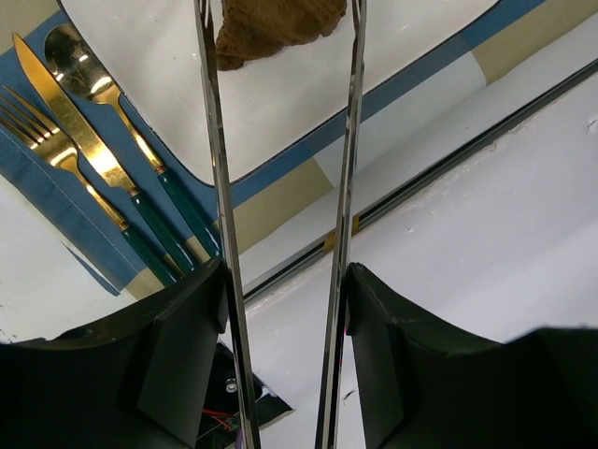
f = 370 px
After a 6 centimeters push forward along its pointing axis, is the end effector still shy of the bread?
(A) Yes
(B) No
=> A
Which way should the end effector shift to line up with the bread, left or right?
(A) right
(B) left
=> B
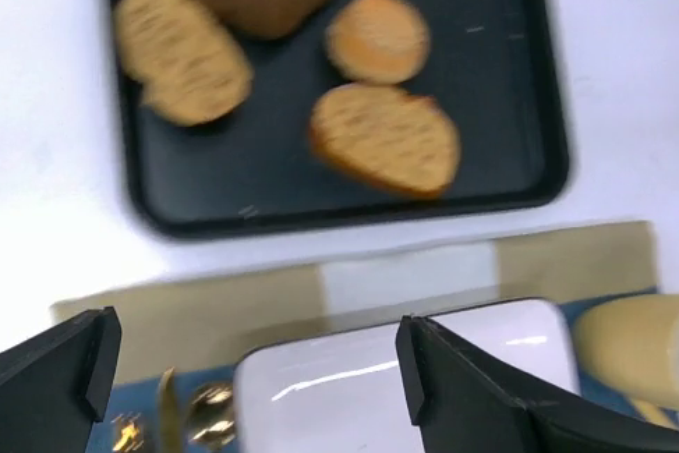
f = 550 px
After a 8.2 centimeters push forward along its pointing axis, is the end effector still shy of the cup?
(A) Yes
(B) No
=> A
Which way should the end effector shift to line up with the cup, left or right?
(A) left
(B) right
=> B
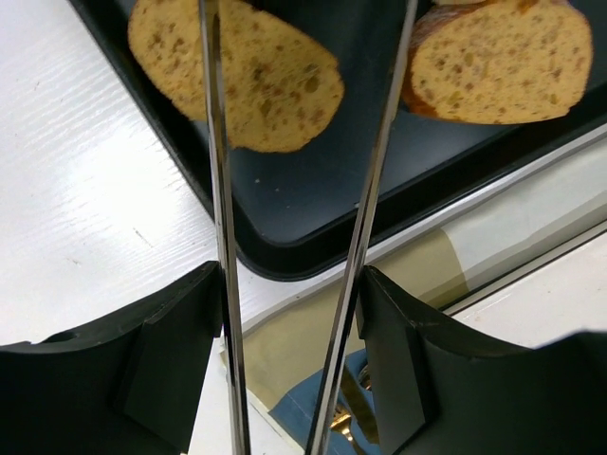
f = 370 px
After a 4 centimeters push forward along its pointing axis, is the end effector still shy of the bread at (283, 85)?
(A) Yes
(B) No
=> A
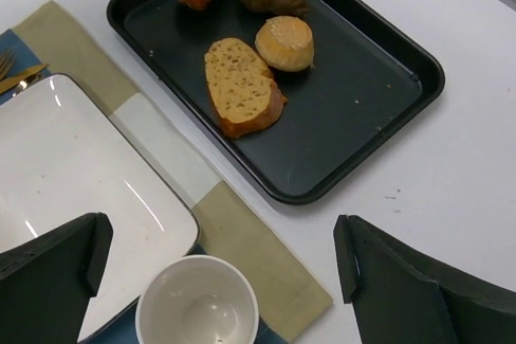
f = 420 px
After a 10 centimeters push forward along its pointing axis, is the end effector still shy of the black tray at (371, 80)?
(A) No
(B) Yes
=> B
